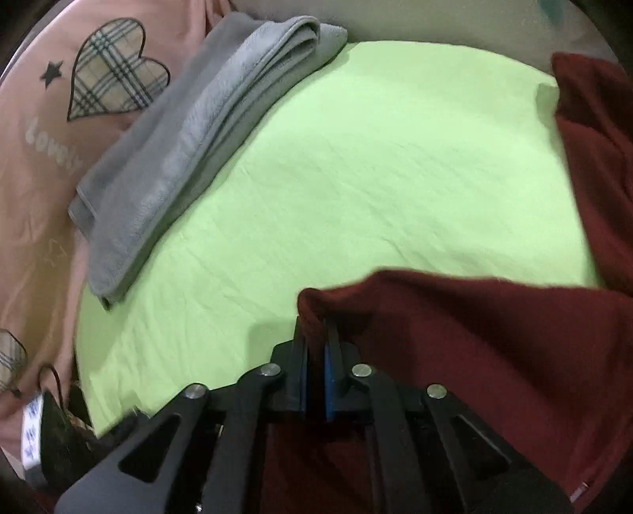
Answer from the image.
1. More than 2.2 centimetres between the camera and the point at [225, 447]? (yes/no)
yes
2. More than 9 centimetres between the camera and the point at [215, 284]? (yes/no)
yes
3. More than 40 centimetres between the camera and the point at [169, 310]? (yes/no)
no
